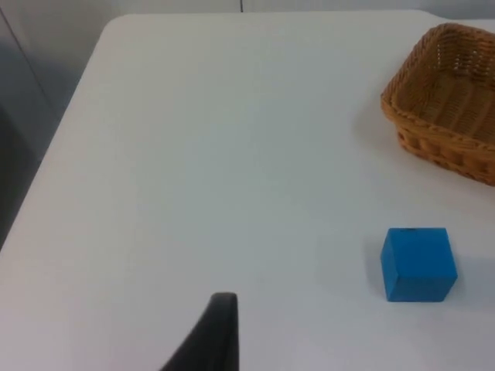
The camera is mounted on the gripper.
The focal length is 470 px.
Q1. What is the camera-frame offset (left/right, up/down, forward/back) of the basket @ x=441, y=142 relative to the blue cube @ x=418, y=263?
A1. 4.7 cm right, then 11.0 cm up, then 6.9 cm forward

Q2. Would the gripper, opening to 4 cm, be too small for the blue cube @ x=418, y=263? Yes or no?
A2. yes

